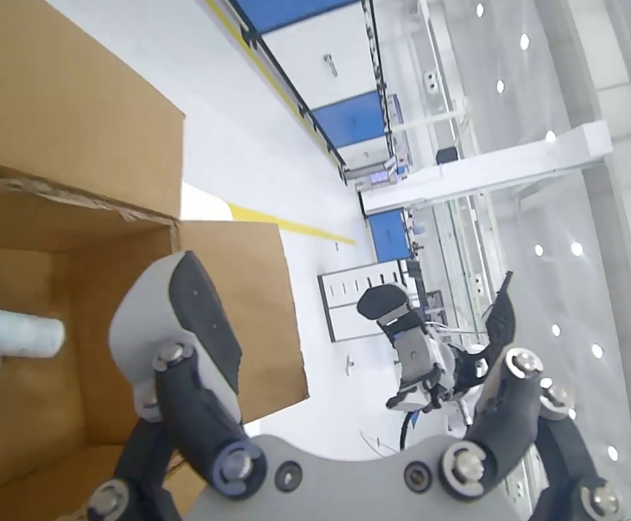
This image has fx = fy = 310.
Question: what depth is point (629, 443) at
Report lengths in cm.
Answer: about 403.5 cm

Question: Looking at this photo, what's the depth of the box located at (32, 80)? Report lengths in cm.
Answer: about 21.0 cm

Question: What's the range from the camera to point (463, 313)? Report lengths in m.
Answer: about 6.151 m

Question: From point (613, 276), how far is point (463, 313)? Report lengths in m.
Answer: about 2.718 m

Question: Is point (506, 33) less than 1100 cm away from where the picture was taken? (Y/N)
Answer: Y

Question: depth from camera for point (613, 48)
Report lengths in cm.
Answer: about 317.9 cm

